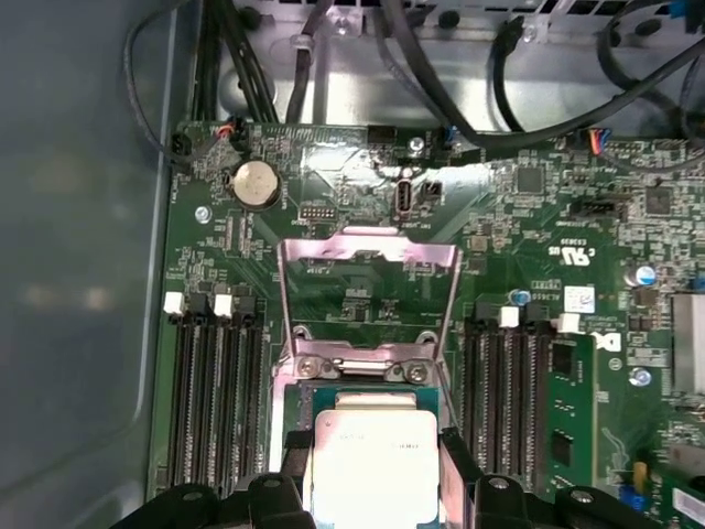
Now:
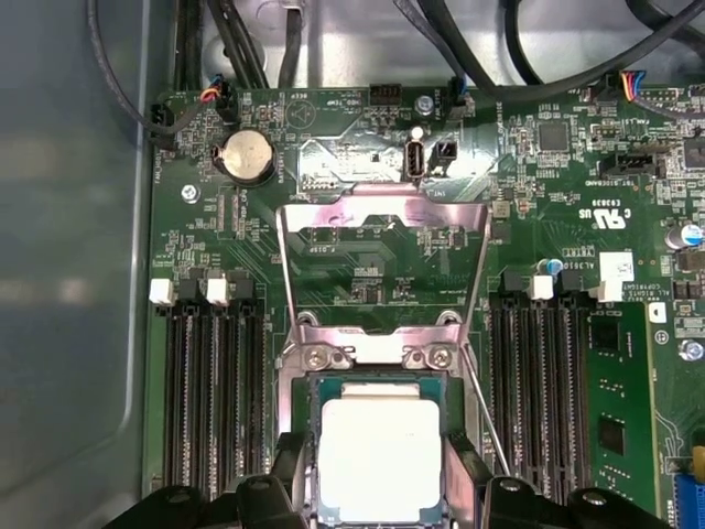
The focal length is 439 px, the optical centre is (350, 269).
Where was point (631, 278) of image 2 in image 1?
[592, 310]
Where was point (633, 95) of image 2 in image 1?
[600, 149]
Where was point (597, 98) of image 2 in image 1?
[571, 147]
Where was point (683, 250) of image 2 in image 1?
[639, 288]
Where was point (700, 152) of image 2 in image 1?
[659, 200]
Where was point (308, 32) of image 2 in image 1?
[316, 70]
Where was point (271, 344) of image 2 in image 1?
[268, 353]
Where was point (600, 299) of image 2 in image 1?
[559, 329]
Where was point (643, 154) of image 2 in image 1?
[607, 202]
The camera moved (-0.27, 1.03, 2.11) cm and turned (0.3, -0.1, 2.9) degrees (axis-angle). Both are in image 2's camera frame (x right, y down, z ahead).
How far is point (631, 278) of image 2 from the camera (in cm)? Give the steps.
Same point in image 1: (592, 310)
Lens distortion: small
With the camera's turn undone = (592, 310) rotated by (-0.3, 0.1, -2.9) degrees = (595, 300)
Disparity in x = 595 − 631 = -36 px
Pixels from centre = 595 − 350 = 245 px
Depth = (focal length × move right − pixels from centre × move ahead) ÷ disparity = (439 × (-0.27) − 245 × 2.11) ÷ (-36) = (-118.53 − 516.95) ÷ (-36) = -635.48 ÷ (-36) = 17.7 cm
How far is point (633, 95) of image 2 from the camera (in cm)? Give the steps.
Same point in image 1: (600, 149)
Lens distortion: small
With the camera's turn undone = (600, 149) rotated by (-0.3, 0.1, -2.9) degrees = (594, 139)
Disparity in y = 139 − 95 = 44 px
Pixels from centre = 139 − 269 = -130 px
Depth = (focal length × move down − pixels from centre × move ahead) ÷ disparity = (439 × 1.03 − (-130) × 2.11) ÷ 44 = (452.17 − (-274.3)) ÷ 44 = 726.47 ÷ 44 = 16.5 cm
